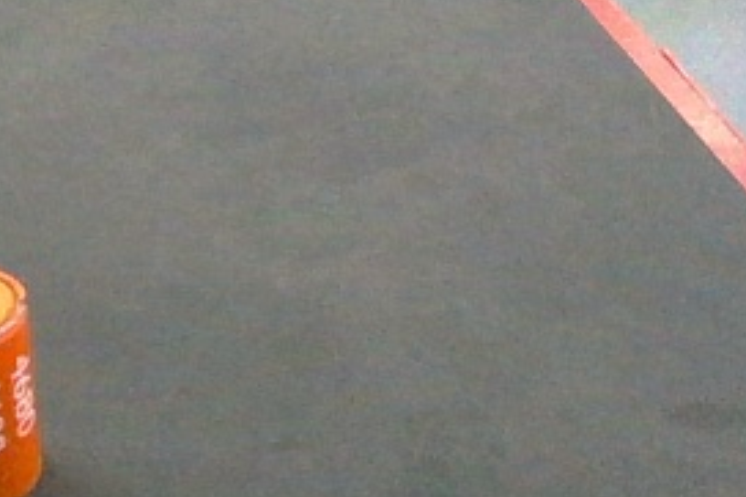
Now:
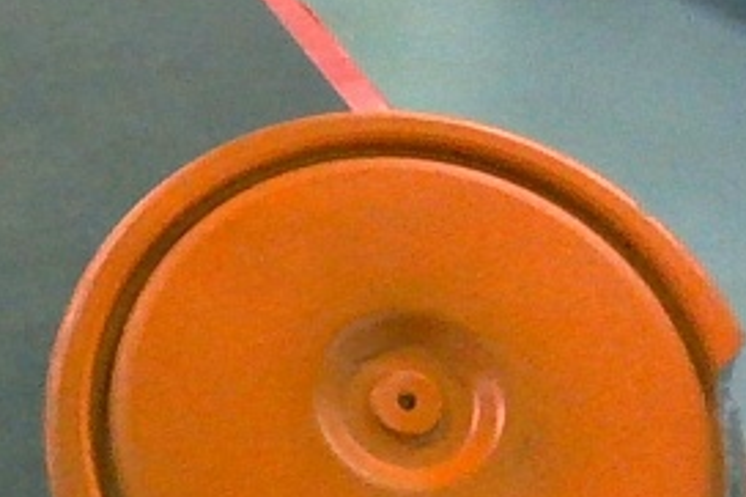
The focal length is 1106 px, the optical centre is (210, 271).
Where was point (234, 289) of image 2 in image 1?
moved
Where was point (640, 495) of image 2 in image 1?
out of view
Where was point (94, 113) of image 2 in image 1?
[447, 160]
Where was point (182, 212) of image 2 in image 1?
moved
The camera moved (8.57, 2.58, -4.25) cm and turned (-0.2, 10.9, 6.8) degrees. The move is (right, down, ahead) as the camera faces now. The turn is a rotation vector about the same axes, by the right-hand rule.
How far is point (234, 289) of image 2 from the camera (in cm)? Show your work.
In image 1: it moved, so can't triangulate
Depth ≈ 6.8 cm
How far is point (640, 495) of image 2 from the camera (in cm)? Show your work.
In image 1: out of view, so can't triangulate
Depth ≈ 6.6 cm
